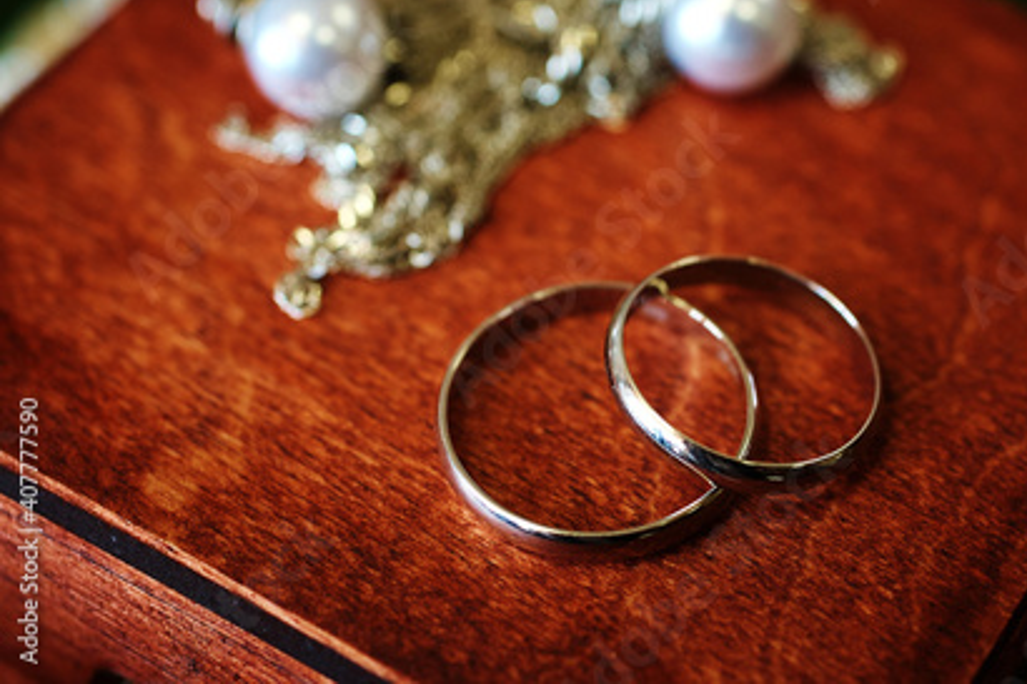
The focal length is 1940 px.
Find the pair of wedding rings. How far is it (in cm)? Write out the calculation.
Position in the image: (639, 407)
Edge pixels: (439, 432), (875, 362)
Size in the image = √((875 − 439)² + (432 − 362)²) = 442 px
Physical size ≈ 2.9 cm
Depth = focal length × physical size / size in the image = 1940 × 2.9 / 442 = 12.7 cm
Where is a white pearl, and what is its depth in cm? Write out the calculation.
Position in the image: (314, 46)
Edge pixels: (256, 3), (374, 88)
Size in the image = √((374 − 256)² + (88 − 3)²) = 145 px
Physical size ≈ 1.1 cm
Depth = focal length × physical size / size in the image = 1940 × 1.1 / 145 = 14.7 cm
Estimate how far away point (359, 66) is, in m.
0.150
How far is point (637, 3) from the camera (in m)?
0.157
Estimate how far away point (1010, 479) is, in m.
0.134
